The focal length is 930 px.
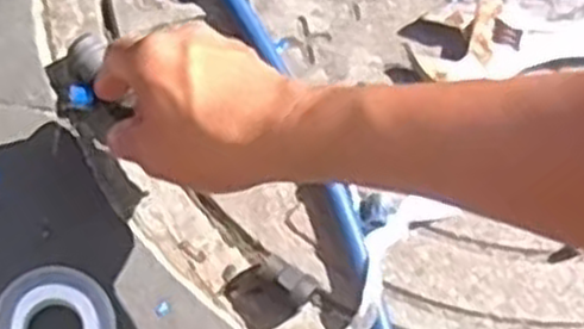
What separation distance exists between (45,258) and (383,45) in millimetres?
272

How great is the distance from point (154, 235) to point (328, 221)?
11.2 cm

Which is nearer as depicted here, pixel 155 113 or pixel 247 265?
pixel 155 113

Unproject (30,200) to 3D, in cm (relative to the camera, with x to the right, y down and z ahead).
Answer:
(-16.4, 2.3, 56.9)

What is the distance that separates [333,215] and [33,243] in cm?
19.0

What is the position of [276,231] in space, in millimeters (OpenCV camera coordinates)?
(-10, 43, 593)

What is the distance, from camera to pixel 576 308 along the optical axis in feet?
2.006

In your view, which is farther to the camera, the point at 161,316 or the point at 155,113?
the point at 161,316

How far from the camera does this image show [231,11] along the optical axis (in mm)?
638

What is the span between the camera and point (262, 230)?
0.592 metres

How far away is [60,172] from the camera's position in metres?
0.578

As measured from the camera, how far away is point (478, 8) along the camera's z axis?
0.653 meters

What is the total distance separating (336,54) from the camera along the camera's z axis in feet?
2.115

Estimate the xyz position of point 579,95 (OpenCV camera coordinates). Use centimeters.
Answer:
(10.7, -2.6, 35.9)

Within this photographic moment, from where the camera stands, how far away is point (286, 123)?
16.98 inches

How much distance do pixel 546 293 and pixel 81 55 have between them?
0.338 m

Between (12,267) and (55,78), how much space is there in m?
0.133

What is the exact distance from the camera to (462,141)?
381mm

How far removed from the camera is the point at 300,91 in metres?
0.440

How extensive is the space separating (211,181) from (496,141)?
14.6 cm
